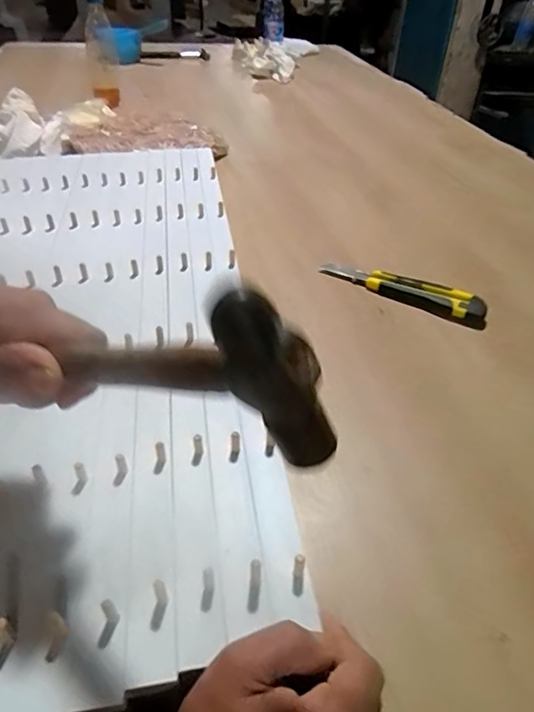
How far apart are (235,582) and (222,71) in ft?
5.35

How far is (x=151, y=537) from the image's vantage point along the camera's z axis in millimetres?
303

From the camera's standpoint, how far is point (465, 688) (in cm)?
28.8

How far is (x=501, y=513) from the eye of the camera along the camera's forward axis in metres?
0.37

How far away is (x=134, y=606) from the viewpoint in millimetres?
268

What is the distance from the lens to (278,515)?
32.0 centimetres

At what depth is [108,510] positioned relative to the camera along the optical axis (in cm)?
31.5

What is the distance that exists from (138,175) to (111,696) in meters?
0.65

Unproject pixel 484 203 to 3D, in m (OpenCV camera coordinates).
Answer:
(0.359, -0.251, 0.820)

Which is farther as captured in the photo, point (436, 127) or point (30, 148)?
point (436, 127)

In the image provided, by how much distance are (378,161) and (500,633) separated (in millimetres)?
884

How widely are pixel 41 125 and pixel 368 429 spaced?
0.83 meters

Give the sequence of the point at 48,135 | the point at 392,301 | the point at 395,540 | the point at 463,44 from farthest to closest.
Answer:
the point at 463,44
the point at 48,135
the point at 392,301
the point at 395,540

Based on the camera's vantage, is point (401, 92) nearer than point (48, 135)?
No

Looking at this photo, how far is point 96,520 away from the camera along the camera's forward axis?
309 mm

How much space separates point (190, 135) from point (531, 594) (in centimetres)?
87.0

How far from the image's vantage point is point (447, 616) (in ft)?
1.04

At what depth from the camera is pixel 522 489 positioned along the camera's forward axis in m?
0.39

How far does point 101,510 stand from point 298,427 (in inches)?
7.62

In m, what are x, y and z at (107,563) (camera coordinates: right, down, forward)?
(-0.091, 0.119, 0.286)

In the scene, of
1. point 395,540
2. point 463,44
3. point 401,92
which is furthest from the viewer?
point 463,44

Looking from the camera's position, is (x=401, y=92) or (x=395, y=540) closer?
(x=395, y=540)

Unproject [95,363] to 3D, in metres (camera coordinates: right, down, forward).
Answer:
(-0.075, 0.003, 0.218)
